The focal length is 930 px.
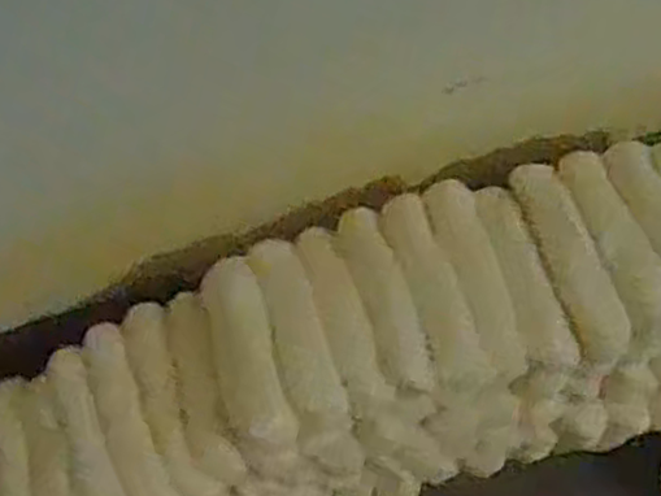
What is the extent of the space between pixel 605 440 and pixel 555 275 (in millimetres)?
143

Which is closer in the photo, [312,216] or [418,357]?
[418,357]

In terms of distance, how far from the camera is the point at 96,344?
0.545 metres

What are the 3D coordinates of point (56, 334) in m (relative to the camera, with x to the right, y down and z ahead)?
(-0.164, 0.052, 0.555)

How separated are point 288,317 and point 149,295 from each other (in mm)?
104

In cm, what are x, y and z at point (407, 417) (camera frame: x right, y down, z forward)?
(4.2, 9.4, 51.4)

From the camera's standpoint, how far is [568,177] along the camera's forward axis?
53.4 cm

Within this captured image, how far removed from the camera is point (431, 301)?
0.493 meters

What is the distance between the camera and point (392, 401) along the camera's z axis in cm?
49.3

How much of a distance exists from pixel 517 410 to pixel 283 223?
17.7 cm

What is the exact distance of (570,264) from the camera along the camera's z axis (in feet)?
1.641

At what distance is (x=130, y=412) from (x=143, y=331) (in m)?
0.048

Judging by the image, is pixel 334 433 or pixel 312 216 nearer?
pixel 334 433

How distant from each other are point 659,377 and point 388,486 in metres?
0.173

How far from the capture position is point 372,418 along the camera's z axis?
50.0 cm

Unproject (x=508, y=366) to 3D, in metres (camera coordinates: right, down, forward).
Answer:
(0.094, 0.063, 0.492)

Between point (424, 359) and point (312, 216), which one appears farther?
point (312, 216)

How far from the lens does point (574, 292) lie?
491 mm

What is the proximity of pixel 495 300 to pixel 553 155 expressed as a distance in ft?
0.362

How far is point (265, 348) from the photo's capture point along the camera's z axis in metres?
0.498

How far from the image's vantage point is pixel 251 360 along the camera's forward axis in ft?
1.642
